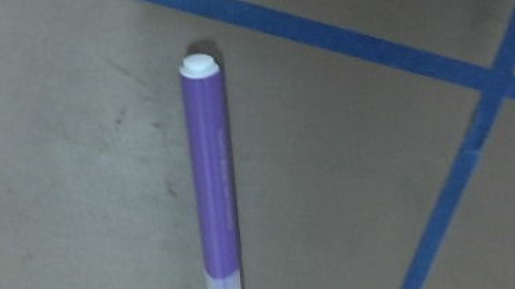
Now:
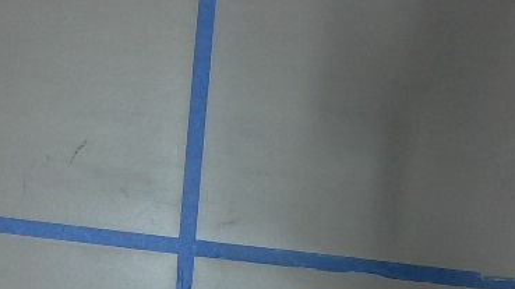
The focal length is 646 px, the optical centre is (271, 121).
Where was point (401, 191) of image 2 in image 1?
out of view
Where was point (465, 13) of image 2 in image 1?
out of view
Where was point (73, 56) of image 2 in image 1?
out of view
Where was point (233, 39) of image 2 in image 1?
out of view
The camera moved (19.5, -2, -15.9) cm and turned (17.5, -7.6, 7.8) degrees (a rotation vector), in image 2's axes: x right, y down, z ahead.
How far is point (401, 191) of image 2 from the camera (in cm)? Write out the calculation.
Match in image 1: out of view, so can't triangulate
Depth ≈ 38.4 cm
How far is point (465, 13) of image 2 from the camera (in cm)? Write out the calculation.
Match in image 1: out of view, so can't triangulate
Depth ≈ 37.2 cm
